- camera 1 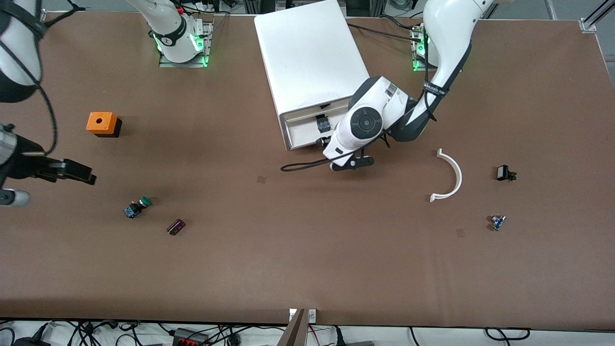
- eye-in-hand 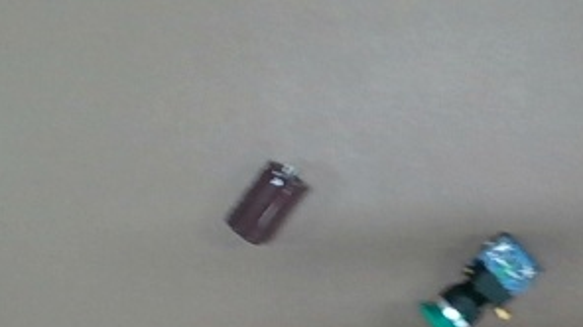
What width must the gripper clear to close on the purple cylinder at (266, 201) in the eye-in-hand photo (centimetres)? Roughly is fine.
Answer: 3 cm.
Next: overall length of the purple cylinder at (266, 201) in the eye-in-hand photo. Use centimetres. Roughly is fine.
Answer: 6 cm.
